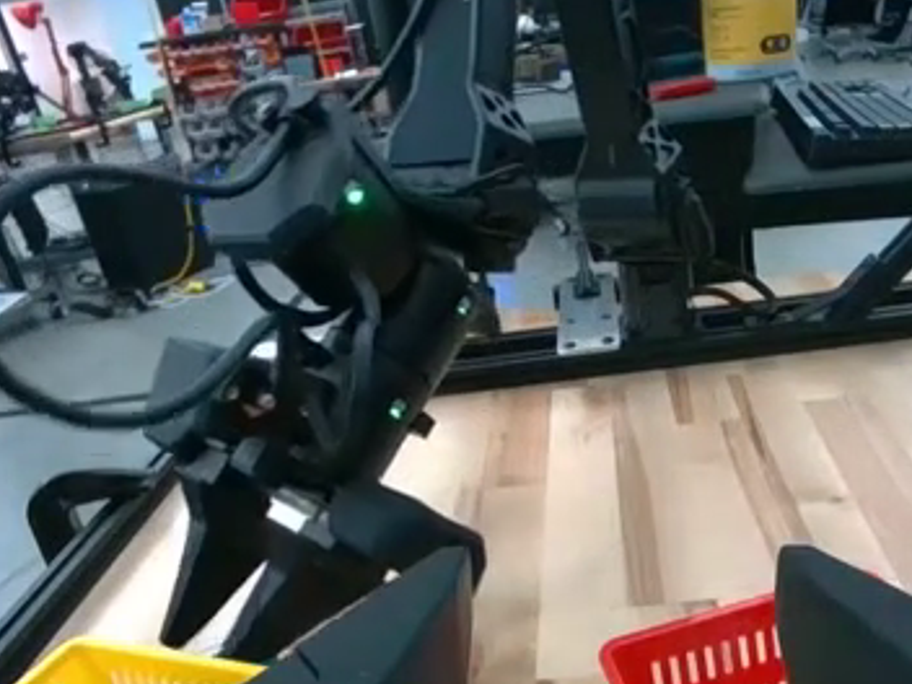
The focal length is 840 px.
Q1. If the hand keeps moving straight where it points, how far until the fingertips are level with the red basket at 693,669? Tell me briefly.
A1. About 16.4 cm along the axis.

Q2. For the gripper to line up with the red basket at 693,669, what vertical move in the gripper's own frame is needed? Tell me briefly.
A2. 13.3 cm down.

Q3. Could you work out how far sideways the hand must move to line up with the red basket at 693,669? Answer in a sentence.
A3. It comes to 4.0 cm right.

